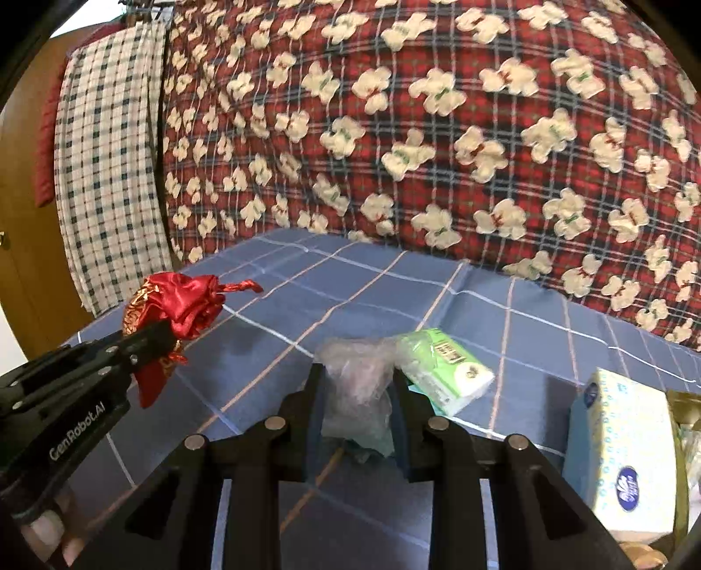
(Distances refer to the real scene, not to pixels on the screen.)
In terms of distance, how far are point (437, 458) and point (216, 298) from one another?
0.121 meters

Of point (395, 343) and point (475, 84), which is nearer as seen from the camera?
point (395, 343)

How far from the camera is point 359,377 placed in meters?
0.122

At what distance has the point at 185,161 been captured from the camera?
580 millimetres

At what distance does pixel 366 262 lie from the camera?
392 millimetres

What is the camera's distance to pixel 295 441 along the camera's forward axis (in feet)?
0.239

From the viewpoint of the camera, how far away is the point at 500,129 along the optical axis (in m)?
0.253

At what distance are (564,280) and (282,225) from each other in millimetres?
555

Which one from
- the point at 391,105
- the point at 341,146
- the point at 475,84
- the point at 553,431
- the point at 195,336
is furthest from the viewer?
the point at 341,146

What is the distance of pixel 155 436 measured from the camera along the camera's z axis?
0.141 meters

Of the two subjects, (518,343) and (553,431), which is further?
(518,343)

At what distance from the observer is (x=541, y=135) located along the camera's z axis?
0.749ft

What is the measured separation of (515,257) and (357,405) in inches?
13.57

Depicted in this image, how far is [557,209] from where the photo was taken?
27.1 centimetres

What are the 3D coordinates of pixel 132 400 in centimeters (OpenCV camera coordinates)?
(-19.1, 8.5, 16.2)

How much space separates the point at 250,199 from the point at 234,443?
0.613 metres

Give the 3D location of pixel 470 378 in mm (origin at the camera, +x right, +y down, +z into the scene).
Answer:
(80, 52, 167)
